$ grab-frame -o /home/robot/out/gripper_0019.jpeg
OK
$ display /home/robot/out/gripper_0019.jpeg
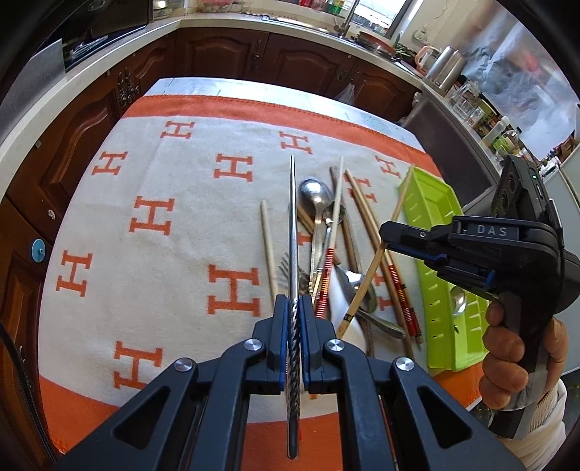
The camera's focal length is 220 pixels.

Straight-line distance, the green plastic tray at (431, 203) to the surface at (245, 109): 14.6 inches.
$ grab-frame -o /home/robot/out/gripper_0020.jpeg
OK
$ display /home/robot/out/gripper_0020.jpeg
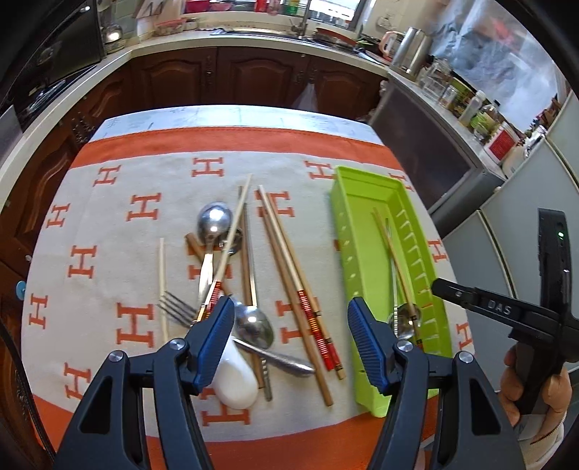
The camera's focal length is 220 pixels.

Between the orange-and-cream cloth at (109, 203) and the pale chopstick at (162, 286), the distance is 6.2 inches.
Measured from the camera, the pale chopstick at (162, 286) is 8.0 inches away.
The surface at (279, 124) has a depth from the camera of 15.6 inches.
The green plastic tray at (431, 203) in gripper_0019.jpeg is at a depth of 13.7 inches.
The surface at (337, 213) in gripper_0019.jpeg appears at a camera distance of 9.6 inches.
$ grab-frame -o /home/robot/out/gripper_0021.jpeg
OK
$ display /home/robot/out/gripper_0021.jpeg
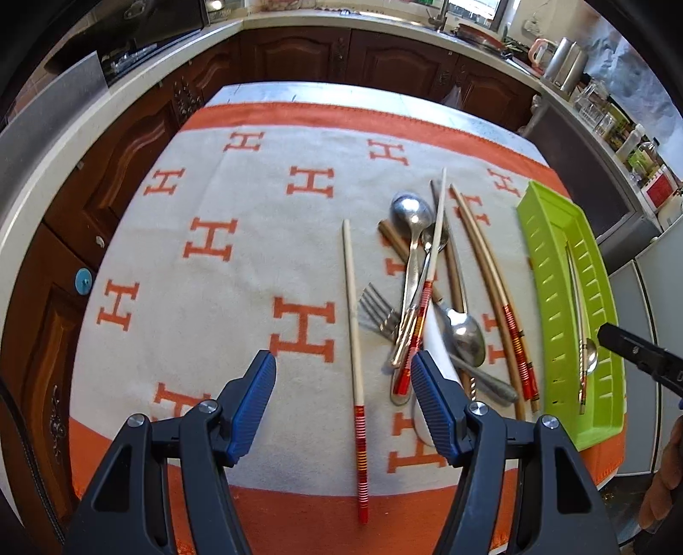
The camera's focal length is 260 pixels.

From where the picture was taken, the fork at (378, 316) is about 7.7 inches away.
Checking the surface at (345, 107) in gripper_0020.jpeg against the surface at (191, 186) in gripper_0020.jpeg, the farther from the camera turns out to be the surface at (345, 107) in gripper_0020.jpeg.
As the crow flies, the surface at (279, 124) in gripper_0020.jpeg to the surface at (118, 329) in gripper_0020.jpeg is 16.9 inches.
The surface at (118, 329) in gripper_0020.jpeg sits 6.6 inches from the camera.
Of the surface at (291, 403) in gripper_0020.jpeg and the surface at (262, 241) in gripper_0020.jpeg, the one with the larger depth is the surface at (262, 241) in gripper_0020.jpeg.
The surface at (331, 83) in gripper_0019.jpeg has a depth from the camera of 30.2 inches.
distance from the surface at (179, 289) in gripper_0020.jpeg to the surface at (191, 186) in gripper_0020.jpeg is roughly 5.6 inches
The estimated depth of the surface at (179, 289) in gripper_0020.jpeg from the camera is 8.1 inches.
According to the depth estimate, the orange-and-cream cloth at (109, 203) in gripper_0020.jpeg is 9.1 inches from the camera.
